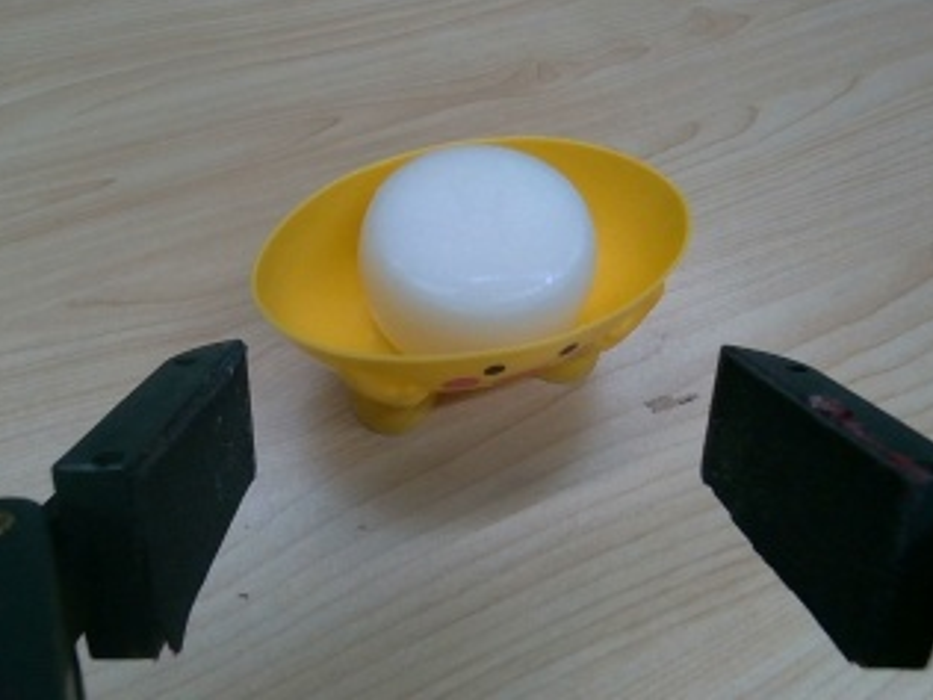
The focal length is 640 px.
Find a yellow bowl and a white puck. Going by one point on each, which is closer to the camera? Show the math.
Yellow bowl: pixel (299, 282), depth ≈ 18.8 cm
White puck: pixel (476, 243), depth ≈ 16.8 cm
Comparison: 16.8 < 18.8
Answer: white puck
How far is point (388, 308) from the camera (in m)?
0.17
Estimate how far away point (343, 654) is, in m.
0.17
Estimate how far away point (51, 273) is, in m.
0.24
